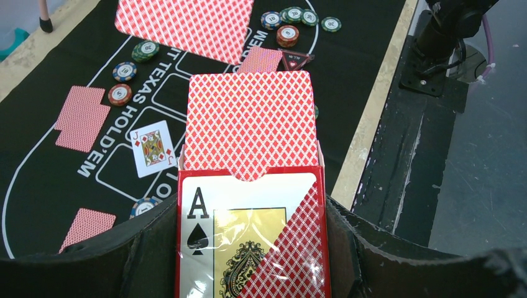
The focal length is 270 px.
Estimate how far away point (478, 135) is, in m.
0.429
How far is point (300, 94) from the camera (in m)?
0.131
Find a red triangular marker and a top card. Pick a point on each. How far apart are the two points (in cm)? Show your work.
Red triangular marker: pixel (295, 59), depth ≈ 49.4 cm
Top card: pixel (251, 130), depth ≈ 12.5 cm
Gap across the image ≈ 17.2 cm
Depth gap = 49.4 − 12.5 = 36.9 cm
Distance = √(gap across the image² + depth gap²) = √(17.2² + 36.9²) = 40.7 cm
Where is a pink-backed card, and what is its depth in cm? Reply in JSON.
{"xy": [92, 221], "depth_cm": 39.0}
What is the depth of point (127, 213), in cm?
39.6
